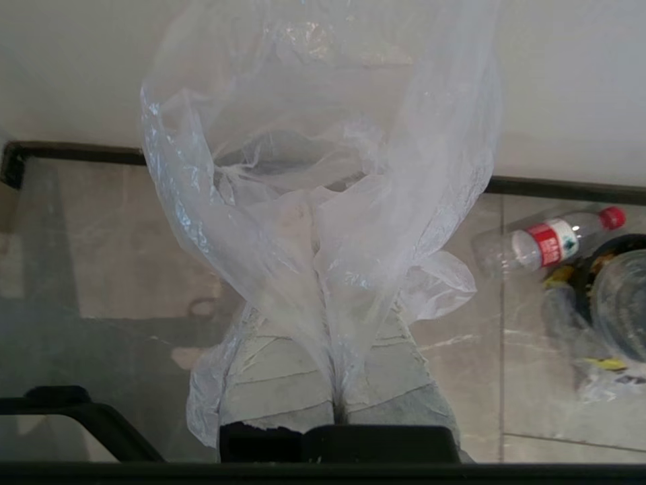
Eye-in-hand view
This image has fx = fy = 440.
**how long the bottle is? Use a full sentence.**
The physical length of the bottle comes to roughly 216 millimeters.

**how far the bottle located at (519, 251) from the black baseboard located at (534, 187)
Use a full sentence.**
The straight-line distance between the bottle located at (519, 251) and the black baseboard located at (534, 187) is 104 millimeters.

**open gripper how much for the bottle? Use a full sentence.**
A gripper closing on the bottle needs an opening of about 63 millimeters.

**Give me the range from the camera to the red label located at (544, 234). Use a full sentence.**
In camera coordinates, the red label located at (544, 234) has a depth of 619 millimeters.

